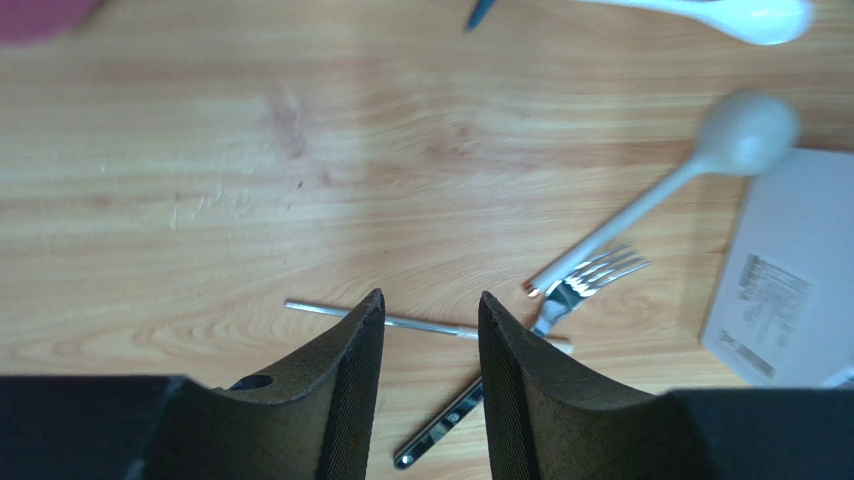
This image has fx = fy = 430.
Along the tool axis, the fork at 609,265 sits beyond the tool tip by 8.6 centimetres.
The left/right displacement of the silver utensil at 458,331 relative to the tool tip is 1.6 centimetres right.
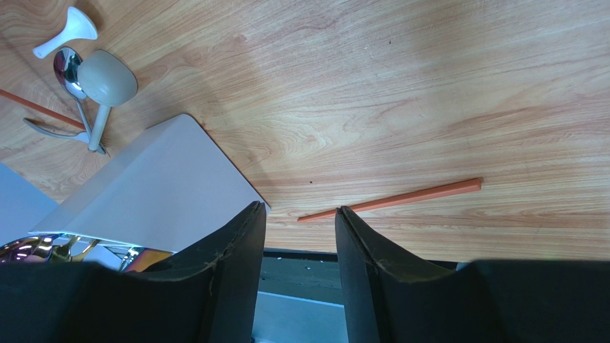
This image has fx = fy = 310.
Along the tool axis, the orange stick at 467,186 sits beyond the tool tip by 4.9 centimetres.
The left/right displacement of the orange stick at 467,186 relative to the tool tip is 11.9 centimetres right.
